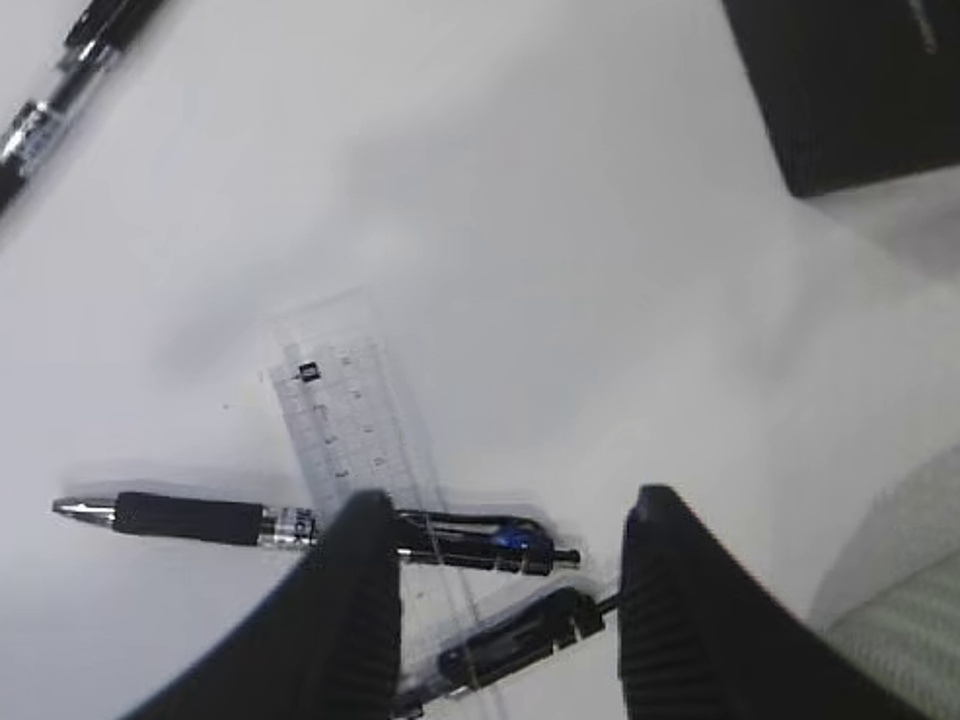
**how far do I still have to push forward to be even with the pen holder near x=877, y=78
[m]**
0.145m

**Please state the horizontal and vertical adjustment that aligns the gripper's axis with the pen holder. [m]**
Right by 0.097m / up by 0.027m

